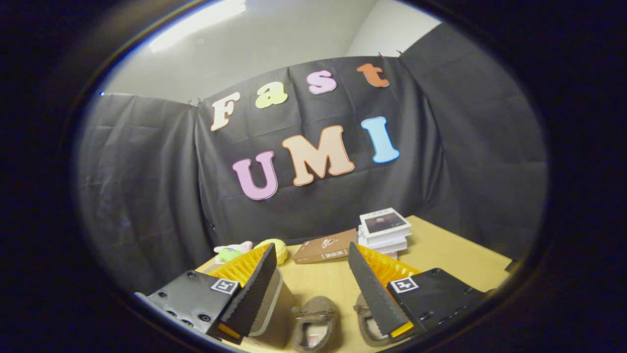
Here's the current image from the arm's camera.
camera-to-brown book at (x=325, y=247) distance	22 inches
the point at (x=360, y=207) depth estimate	36 inches
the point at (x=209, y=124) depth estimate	37 inches
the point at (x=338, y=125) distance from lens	36 inches
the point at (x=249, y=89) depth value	36 inches
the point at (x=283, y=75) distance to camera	35 inches
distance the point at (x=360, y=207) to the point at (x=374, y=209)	4 inches
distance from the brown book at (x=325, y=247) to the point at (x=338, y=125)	30 inches
